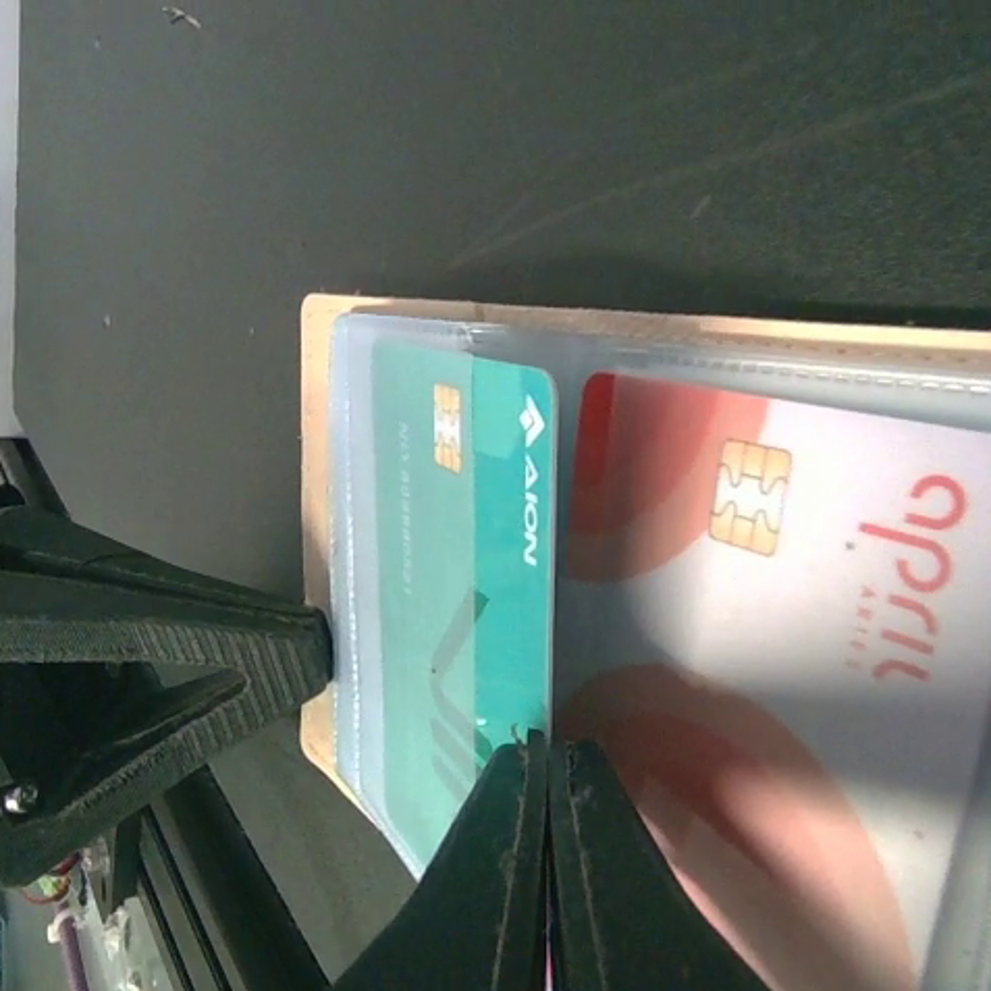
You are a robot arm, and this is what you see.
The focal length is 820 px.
How far should the hand move laterally to line up with the thin card near (x=790, y=582), in millimetres? Roughly is fine. Spell it out.
Right twenty-four millimetres

gap between jaw tips and the teal credit card near (x=462, y=424), in millimetres? Roughly is fine. Spell it out.
Forty-nine millimetres

Estimate the camera's range to the thin card near (x=790, y=582). I need it in millimetres. Roughly is fine. Spell it out.
Eighty-three millimetres

Gripper-frame vertical error to the thin card near (x=790, y=582), in millimetres? Roughly is fine. Spell it out.
Up twenty-eight millimetres

